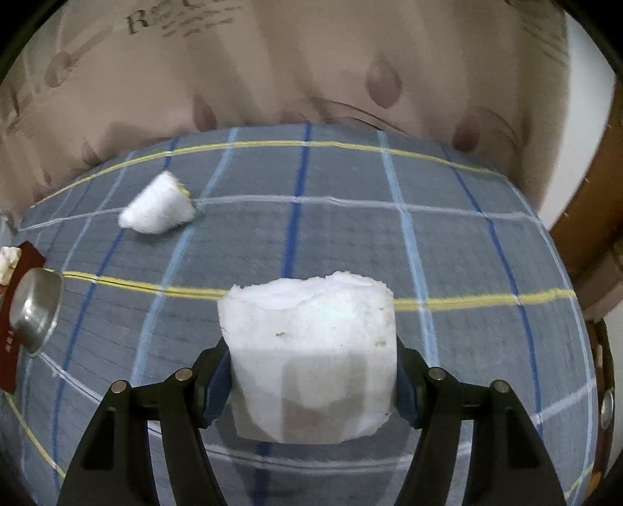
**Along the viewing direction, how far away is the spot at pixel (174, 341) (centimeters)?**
14.2 centimeters

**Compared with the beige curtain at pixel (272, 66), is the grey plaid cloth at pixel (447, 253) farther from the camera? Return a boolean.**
false

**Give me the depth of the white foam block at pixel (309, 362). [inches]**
3.3 inches

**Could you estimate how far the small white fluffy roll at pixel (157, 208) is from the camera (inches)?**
7.3 inches

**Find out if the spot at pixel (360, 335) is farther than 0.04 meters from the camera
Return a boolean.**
true

